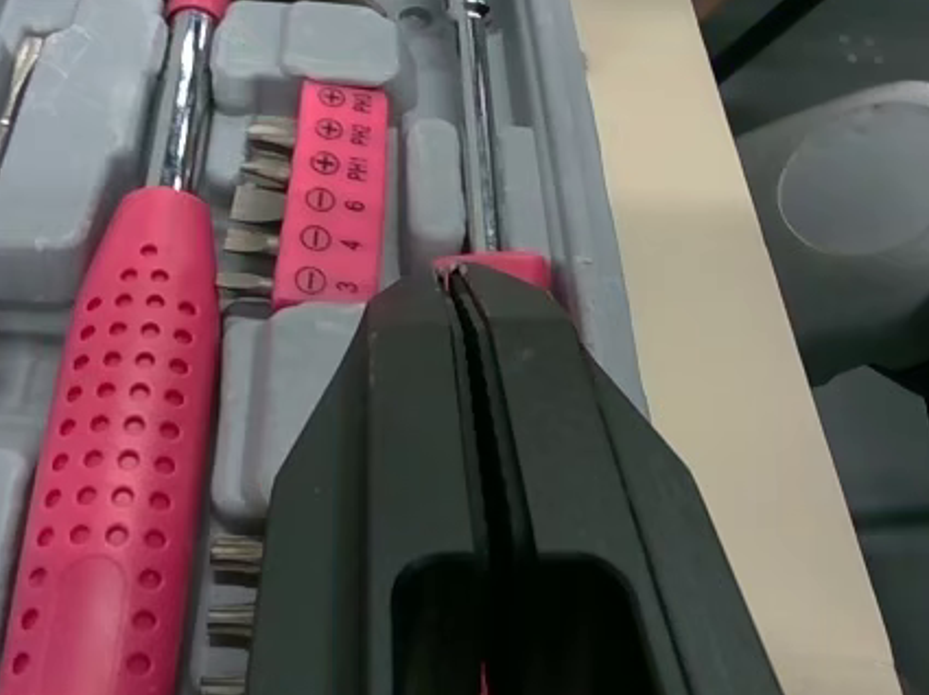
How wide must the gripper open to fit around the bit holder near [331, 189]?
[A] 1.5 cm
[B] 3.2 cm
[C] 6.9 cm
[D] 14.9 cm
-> [A] 1.5 cm
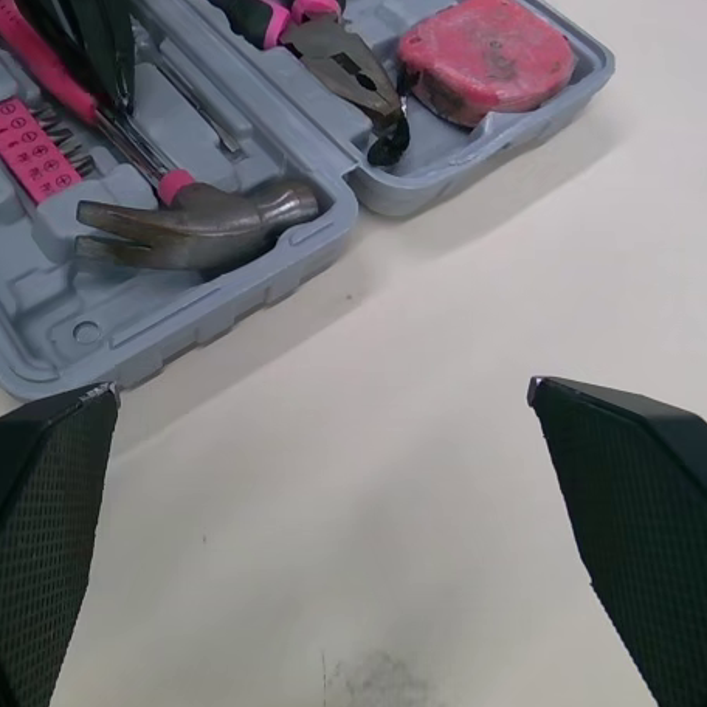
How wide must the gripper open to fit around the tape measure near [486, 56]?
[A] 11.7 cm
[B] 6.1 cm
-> [B] 6.1 cm
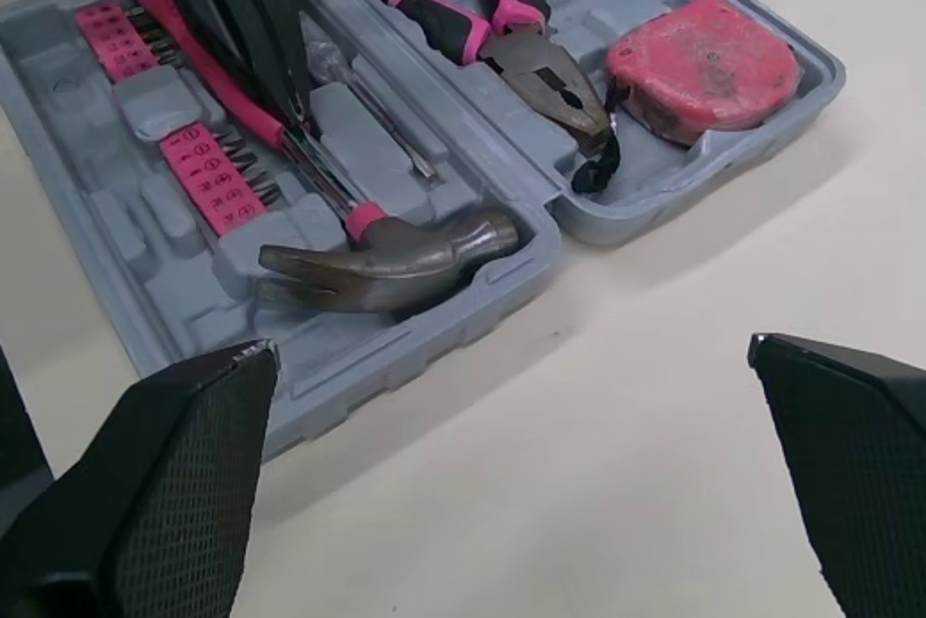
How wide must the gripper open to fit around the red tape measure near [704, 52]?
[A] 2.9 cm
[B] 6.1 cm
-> [B] 6.1 cm
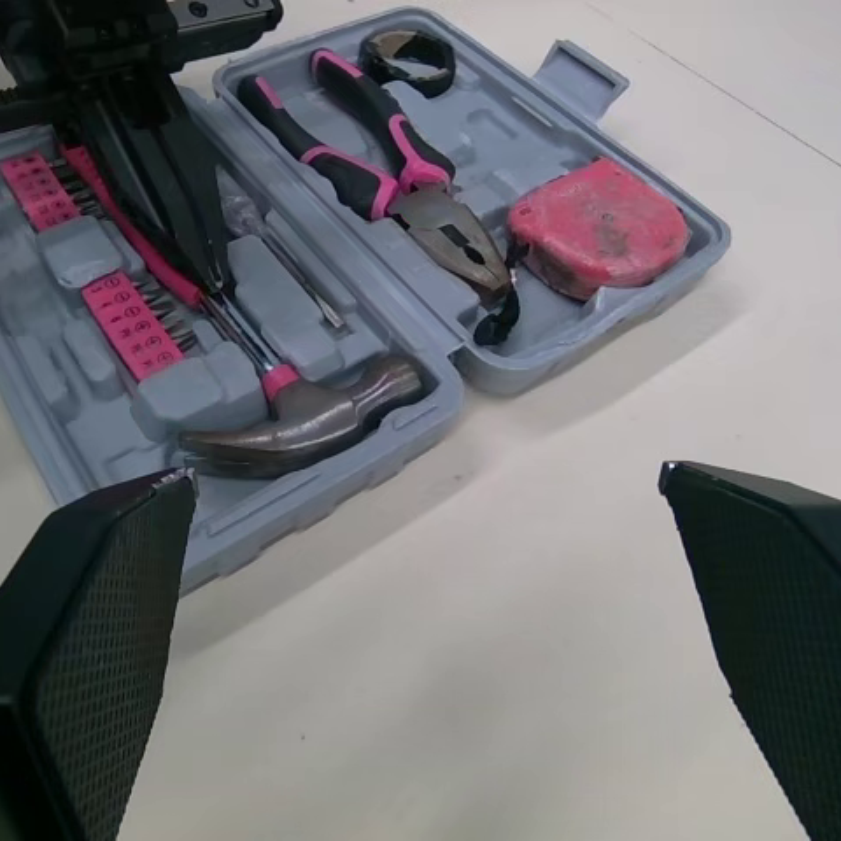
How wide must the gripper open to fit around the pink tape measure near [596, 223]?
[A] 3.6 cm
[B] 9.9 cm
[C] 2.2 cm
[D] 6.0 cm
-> [D] 6.0 cm
